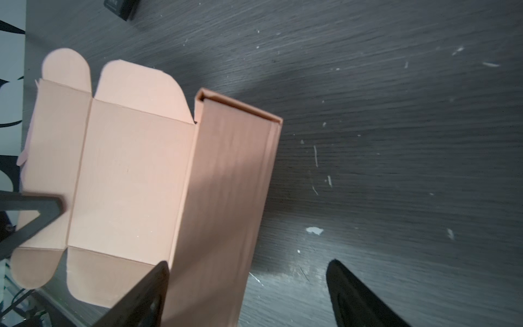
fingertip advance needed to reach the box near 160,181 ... 90 mm
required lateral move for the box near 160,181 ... Left
